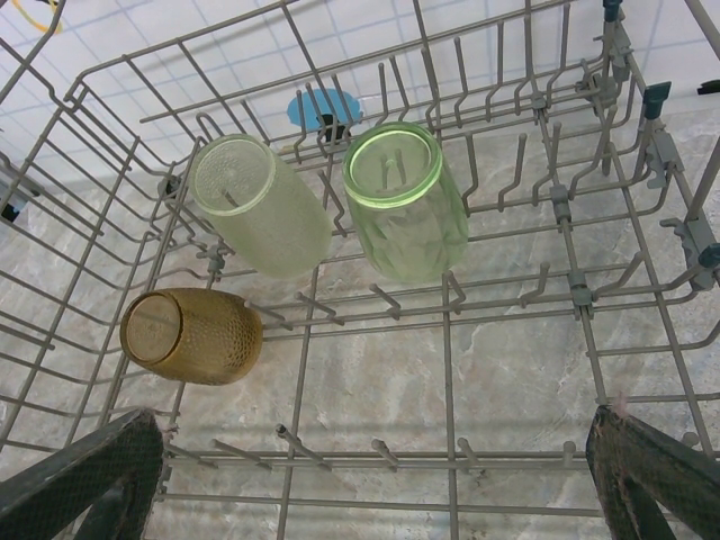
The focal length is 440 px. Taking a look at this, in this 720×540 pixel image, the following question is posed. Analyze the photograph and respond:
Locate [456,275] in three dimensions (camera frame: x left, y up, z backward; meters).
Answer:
(-0.076, -0.004, -0.366)

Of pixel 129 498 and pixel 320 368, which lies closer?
pixel 129 498

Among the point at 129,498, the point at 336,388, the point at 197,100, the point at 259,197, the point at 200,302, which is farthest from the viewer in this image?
the point at 197,100

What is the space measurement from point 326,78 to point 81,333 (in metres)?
0.389

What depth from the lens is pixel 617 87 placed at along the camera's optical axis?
35.0cm

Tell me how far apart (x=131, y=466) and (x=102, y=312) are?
18.86 inches

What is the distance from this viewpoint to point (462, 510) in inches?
10.76

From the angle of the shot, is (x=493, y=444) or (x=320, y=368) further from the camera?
(x=320, y=368)

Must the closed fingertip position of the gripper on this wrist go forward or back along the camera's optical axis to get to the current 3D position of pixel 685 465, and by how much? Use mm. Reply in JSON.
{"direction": "back", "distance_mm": 29}

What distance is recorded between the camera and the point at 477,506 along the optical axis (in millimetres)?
271

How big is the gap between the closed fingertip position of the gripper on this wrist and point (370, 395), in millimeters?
248

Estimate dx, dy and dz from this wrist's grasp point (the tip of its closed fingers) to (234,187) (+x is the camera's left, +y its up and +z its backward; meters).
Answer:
(0.084, 0.087, -0.182)

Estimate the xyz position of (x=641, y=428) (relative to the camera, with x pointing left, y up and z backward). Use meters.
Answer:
(-0.050, -0.028, -0.078)

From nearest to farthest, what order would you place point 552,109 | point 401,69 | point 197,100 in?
point 552,109
point 401,69
point 197,100

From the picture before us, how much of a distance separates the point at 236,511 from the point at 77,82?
16.96 inches

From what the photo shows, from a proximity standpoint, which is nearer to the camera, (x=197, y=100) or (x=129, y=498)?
(x=129, y=498)

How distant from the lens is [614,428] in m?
0.084

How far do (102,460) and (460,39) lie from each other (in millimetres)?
430

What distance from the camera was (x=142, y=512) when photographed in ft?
0.289

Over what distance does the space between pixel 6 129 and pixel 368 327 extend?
63.5cm

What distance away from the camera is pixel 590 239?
1.113ft

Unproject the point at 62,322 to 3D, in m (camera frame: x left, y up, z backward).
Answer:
(0.352, -0.060, -0.507)

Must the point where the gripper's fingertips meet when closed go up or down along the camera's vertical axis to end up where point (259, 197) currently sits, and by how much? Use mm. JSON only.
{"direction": "up", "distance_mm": 80}

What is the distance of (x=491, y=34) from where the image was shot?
1.286ft

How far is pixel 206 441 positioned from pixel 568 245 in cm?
32.0

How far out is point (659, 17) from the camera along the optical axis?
1.173 feet

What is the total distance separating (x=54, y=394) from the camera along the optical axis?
44.9 centimetres
